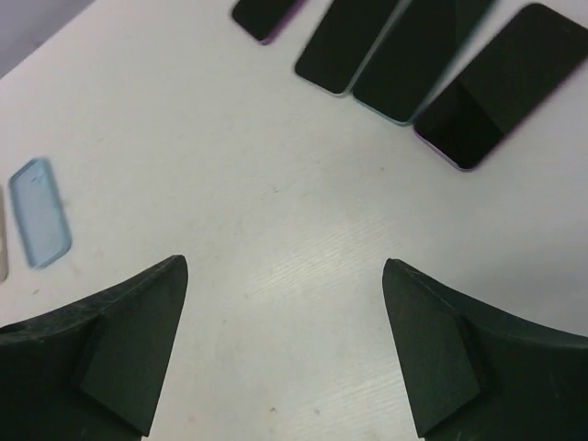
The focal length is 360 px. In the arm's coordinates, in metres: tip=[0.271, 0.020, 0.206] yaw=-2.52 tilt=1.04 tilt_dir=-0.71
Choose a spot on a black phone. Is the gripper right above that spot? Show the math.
Black phone: at (352, 25)
Going straight down, the gripper lands at: (367, 264)
Gap right in the image ≈ -0.006 m
Gap up in the image ≈ 0.233 m
Image right, in the arm's axes = (cos(yaw), sin(yaw)) = (cos(-2.52), sin(-2.52)) = (-0.813, -0.582)
Image up, in the arm's axes = (-sin(yaw), cos(yaw)) = (0.582, -0.813)
Move = gap right * image right + gap up * image up = -0.006 * (-0.813, -0.582) + 0.233 * (0.582, -0.813) = (0.140, -0.186) m
Goal = tip + move = (0.271, 0.020) + (0.140, -0.186) = (0.411, -0.166) m
Length of the move = sqrt(0.140^2 + (-0.186)^2) = 0.233 m
Lined up (within 0.02 m)? 0.233 >= 0.02, so no
